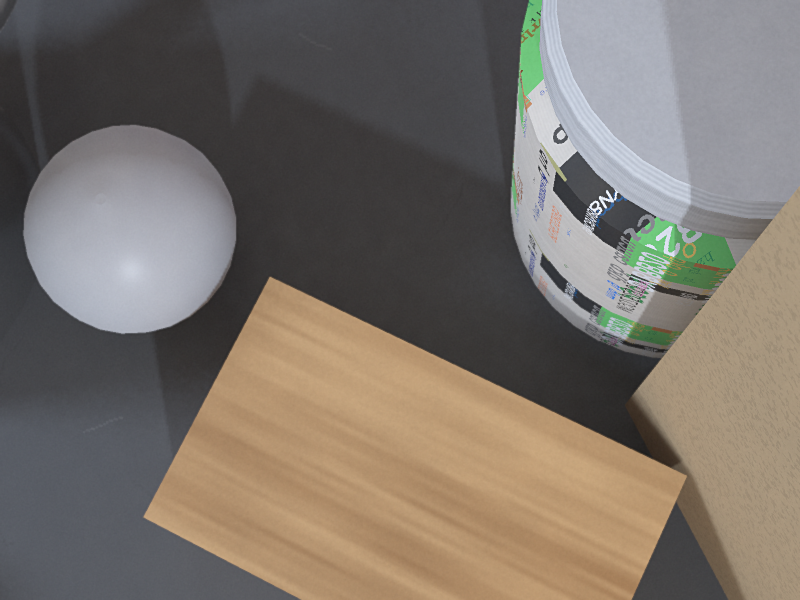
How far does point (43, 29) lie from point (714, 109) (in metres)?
0.189

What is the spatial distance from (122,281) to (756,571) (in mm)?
134

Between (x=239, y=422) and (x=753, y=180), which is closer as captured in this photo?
(x=753, y=180)

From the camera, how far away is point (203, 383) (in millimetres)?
285

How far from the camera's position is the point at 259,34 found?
0.994 ft

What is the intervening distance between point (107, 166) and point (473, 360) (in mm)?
91

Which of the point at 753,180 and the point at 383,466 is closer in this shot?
the point at 753,180

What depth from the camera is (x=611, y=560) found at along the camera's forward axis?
23.8cm

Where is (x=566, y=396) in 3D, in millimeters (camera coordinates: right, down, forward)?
(37, 22, 279)

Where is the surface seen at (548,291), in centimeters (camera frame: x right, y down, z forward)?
(3.2, -0.2, 27.0)

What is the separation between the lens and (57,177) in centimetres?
25.4

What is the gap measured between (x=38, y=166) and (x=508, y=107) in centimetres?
11.4

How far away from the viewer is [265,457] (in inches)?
9.70

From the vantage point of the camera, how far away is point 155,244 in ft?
0.821

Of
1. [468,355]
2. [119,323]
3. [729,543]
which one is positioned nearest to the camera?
[729,543]

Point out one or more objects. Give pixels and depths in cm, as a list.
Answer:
- block [401, 474]: 24.4 cm

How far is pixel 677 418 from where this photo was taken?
230 millimetres

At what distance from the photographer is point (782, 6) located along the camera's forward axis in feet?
0.597
